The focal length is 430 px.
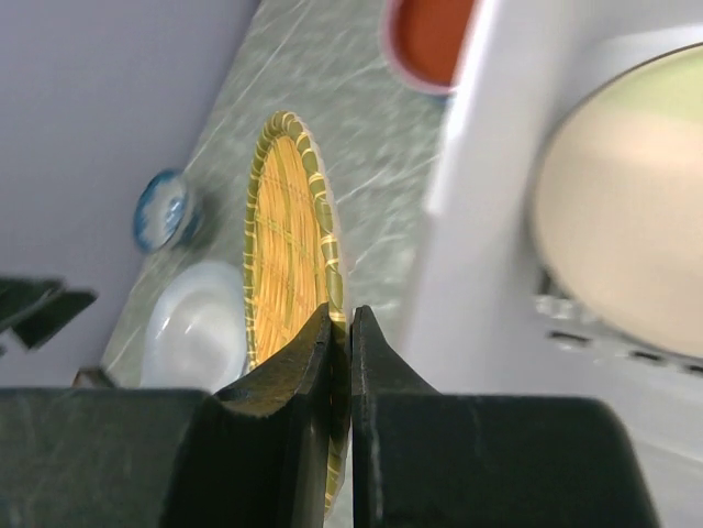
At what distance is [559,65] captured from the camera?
33.3cm

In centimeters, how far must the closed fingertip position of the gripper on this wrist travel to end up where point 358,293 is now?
30.4

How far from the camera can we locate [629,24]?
1.087ft

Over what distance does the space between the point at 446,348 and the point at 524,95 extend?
18.6cm

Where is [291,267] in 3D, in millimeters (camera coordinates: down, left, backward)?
(3, 35, -219)

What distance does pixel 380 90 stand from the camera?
0.50 meters

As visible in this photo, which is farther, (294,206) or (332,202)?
(294,206)

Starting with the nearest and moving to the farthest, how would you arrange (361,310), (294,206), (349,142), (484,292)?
(361,310)
(294,206)
(484,292)
(349,142)

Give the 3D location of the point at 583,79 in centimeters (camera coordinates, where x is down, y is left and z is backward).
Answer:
(-15.0, -18.5, -35.3)

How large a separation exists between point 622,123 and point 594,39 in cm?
9.3

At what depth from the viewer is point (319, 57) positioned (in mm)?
571

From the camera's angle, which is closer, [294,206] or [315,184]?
[315,184]

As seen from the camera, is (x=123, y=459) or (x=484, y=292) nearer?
(x=123, y=459)

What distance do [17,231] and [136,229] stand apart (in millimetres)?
145

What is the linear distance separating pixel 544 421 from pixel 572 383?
1.066 ft

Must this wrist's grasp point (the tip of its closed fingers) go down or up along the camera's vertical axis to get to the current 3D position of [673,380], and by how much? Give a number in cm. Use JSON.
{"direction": "down", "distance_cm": 5.9}

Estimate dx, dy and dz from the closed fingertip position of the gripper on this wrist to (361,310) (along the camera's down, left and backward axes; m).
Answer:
(-0.003, -0.006, 0.015)

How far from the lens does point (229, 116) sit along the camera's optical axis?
0.65 metres

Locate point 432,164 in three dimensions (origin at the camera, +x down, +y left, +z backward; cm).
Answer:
(-9.9, -7.4, -44.1)

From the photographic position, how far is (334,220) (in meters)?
0.13

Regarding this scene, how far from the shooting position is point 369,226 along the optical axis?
465mm

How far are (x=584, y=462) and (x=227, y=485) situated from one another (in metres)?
0.03

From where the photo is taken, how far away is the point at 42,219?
584 mm

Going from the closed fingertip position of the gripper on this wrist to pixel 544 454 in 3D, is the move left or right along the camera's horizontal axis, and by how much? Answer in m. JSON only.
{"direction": "right", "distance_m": 0.019}

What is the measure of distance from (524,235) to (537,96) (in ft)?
0.34

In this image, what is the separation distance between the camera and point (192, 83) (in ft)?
2.23

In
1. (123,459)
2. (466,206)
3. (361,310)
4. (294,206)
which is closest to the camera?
(123,459)
